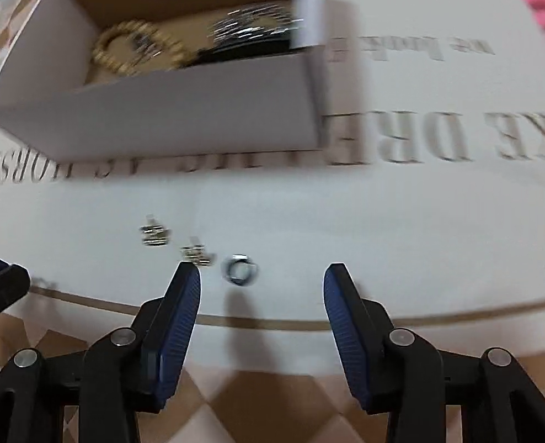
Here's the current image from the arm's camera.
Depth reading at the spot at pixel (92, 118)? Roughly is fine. 14 centimeters
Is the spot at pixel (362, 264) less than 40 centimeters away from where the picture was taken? yes
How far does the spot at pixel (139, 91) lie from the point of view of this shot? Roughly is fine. 12 centimeters
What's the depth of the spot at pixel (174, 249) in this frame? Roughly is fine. 16 centimeters
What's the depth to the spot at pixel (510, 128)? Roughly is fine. 15 centimeters
